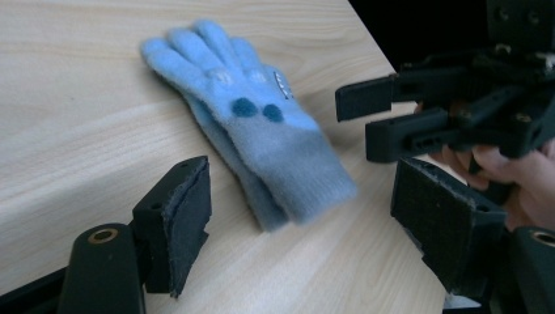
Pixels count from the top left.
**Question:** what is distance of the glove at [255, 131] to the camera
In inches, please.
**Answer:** 5.6 inches.

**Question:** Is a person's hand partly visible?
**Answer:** Yes, at the right.

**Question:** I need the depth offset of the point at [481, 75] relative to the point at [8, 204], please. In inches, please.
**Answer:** 3.5 inches.

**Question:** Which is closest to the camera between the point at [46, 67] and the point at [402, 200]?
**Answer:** The point at [402, 200].

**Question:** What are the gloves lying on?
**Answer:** A light wood-grain surface.

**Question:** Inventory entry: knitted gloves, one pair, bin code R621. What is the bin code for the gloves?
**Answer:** The bin code for the gloves is R621.

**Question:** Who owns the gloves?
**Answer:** I can't tell from the photo who owns them.

